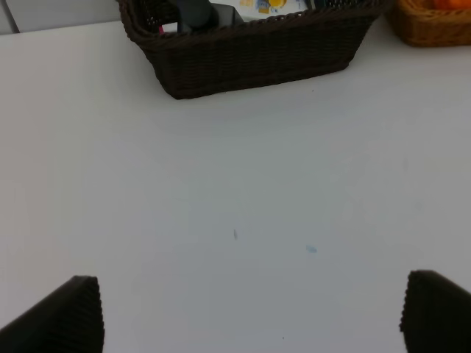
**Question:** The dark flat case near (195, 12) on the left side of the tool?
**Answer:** Yes.

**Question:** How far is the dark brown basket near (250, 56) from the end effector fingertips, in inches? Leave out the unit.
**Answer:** 15.9

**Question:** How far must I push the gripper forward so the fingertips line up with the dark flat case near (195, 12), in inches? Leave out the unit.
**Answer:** 15.6

